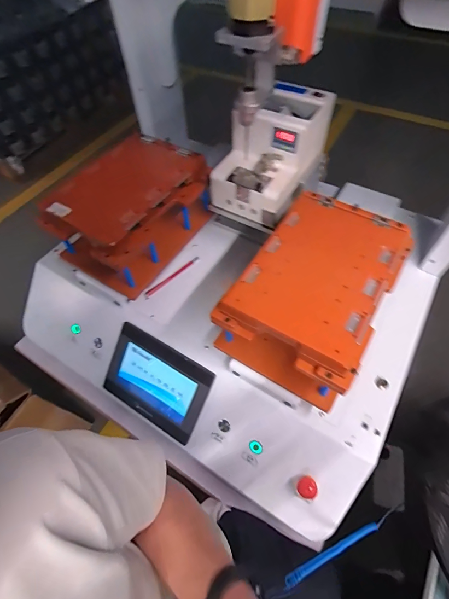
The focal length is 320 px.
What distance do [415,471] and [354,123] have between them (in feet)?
7.335

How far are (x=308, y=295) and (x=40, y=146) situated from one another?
2.155 m

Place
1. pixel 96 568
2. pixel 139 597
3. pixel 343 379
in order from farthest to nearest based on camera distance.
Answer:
pixel 343 379
pixel 139 597
pixel 96 568

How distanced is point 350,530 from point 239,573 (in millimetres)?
283

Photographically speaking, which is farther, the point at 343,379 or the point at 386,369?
the point at 386,369

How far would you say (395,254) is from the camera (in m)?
0.438

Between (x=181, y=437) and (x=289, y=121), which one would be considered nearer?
(x=289, y=121)

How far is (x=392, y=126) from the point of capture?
2.075 metres

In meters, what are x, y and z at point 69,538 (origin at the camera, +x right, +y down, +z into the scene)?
(-0.092, 0.141, 0.191)

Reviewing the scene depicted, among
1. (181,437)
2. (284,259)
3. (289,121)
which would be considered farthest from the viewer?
(181,437)

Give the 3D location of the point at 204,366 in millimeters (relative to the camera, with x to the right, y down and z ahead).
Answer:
(-33, 113, 545)

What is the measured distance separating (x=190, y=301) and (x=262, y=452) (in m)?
0.286

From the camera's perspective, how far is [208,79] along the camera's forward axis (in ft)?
2.405

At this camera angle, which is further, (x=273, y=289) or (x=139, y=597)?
(x=273, y=289)

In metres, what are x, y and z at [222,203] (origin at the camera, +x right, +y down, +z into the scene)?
(-0.003, -0.175, 0.592)

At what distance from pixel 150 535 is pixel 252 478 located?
8.98 inches

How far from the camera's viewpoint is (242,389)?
517mm

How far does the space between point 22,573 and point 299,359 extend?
31.1 cm

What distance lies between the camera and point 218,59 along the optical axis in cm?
68.9

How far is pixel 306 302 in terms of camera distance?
0.403 meters

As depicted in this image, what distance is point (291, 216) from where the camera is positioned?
49.1 centimetres

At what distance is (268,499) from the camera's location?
1.708 ft

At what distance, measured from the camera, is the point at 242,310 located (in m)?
0.400
